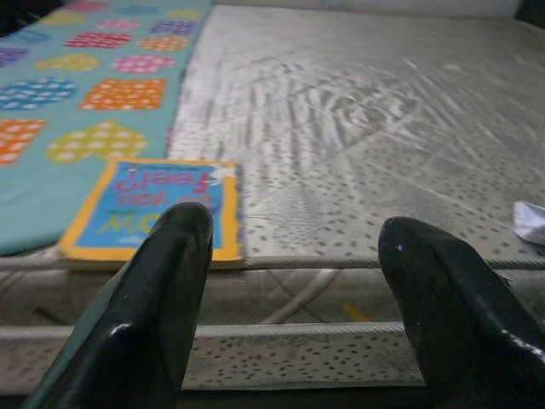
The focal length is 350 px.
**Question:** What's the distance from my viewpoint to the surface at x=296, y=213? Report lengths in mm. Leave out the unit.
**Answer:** 403

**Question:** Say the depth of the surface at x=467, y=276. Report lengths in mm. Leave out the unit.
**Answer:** 66

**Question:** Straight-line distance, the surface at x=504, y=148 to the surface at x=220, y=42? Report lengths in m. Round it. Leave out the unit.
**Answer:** 0.73

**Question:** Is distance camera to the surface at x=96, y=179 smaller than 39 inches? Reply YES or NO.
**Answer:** YES

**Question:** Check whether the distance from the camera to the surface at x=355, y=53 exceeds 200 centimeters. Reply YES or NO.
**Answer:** NO

